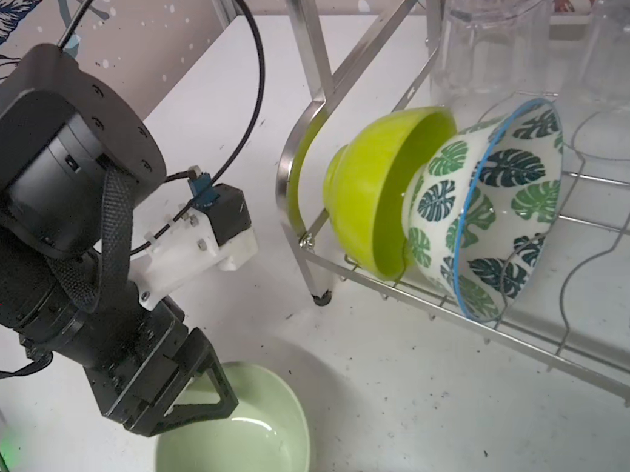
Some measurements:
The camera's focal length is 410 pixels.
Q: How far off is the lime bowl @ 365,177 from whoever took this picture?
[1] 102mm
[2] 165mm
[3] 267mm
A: [3]
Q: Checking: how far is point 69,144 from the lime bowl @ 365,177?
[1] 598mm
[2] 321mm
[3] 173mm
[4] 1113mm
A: [3]
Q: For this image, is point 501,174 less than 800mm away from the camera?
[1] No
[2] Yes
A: [2]
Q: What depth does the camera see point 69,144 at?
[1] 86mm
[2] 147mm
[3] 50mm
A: [2]
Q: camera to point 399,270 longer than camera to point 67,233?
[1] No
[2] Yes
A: [2]
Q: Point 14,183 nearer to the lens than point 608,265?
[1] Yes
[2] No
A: [1]
